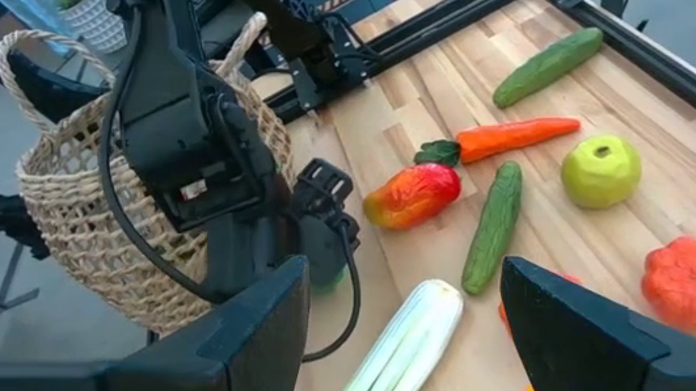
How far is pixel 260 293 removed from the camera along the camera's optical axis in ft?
0.272

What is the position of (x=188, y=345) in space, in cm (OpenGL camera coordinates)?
(-2.3, -2.2, -6.3)

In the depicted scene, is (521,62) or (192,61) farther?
(521,62)

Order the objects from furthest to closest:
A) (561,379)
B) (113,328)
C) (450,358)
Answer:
(113,328), (450,358), (561,379)

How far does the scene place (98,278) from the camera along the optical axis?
47.5 cm

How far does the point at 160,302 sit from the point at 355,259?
0.752ft

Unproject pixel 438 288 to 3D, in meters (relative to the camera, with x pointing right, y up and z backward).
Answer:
(0.090, -0.091, -0.413)

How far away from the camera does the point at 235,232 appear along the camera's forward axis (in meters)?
0.285

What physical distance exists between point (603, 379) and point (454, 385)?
36.7cm

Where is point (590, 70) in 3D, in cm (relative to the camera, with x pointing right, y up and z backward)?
(32.0, 16.5, -54.0)

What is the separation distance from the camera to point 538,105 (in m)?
0.543

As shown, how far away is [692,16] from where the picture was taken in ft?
5.103

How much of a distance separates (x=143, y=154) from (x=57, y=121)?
1.483 feet

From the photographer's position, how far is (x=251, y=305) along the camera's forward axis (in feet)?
0.253

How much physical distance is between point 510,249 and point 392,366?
17.5 cm

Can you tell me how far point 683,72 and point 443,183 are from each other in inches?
11.99

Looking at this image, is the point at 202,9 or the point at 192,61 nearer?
the point at 192,61

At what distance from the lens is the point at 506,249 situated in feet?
1.434

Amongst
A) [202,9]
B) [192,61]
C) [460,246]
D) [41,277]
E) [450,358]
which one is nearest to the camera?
[192,61]

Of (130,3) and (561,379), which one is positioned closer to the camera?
(561,379)

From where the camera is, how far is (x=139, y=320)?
519 millimetres

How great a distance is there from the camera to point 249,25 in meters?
0.414

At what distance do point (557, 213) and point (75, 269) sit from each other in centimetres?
53.3
